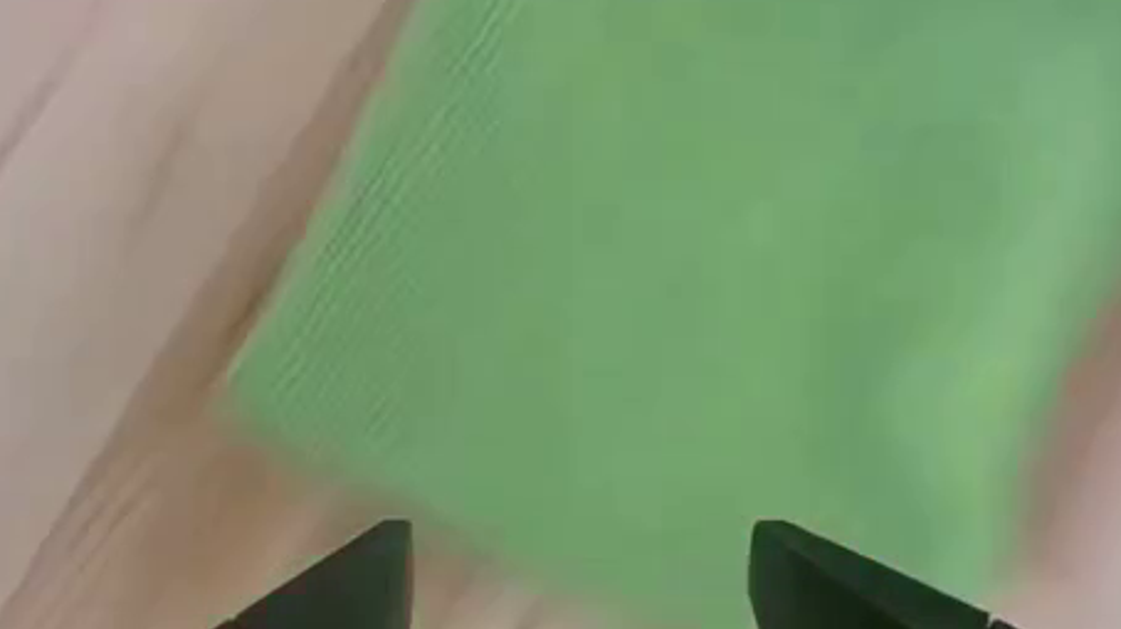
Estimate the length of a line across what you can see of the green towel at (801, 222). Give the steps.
Actual span: about 17.6 cm
Edge pixels: (412, 23), (1069, 359)
Span in the image = sqrt((1069 - 412)^2 + (359 - 23)^2) = 738 px
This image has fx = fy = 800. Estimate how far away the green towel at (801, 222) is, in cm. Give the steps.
Depth = focal length * actual span / span in the image = 800 * 17.6 / 738 = 19.1 cm
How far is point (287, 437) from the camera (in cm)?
16.5
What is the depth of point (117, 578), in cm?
16.0
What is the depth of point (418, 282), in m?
0.170
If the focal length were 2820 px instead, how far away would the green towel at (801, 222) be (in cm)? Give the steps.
Depth = focal length * actual span / span in the image = 2820 * 17.6 / 738 = 67.3 cm
